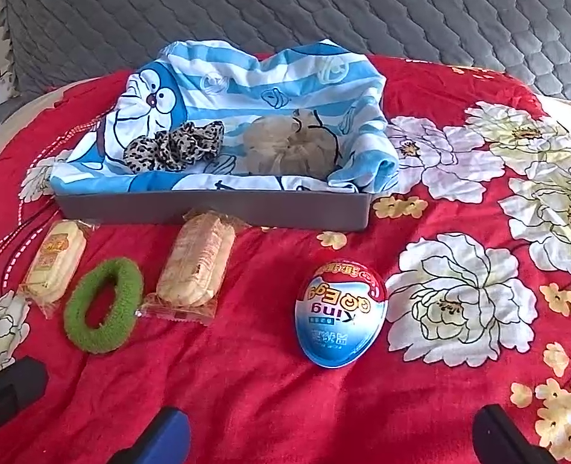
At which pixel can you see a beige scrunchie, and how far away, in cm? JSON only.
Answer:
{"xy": [286, 146], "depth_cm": 31.6}

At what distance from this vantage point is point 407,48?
601 millimetres

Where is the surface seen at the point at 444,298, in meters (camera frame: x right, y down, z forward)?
(0.103, 0.042, 0.223)

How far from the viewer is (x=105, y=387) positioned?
20.9cm

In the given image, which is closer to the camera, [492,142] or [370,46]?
[492,142]

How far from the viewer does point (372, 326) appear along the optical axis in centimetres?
20.0

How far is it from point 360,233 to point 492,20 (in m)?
0.573

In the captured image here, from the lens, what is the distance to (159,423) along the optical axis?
0.304 feet

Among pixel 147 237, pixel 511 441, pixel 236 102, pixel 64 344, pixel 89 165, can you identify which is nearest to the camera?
pixel 511 441

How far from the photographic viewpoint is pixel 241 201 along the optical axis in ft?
0.932

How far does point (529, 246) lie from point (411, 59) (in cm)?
50.0

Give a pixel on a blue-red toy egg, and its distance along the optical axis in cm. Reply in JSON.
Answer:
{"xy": [342, 312], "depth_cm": 19.4}

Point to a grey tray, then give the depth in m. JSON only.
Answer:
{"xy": [287, 209], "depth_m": 0.282}

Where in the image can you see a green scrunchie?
(104, 305)

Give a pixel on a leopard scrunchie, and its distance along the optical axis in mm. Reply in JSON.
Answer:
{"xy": [175, 143], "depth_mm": 355}

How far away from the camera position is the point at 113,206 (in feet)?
1.027

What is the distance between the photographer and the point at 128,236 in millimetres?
314

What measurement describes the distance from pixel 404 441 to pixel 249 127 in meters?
0.281

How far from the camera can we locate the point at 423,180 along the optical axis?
311 millimetres

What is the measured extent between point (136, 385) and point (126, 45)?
710 millimetres

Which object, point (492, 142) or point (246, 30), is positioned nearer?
point (492, 142)

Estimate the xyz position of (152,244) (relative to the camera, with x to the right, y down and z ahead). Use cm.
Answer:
(-11.2, 0.7, 30.0)
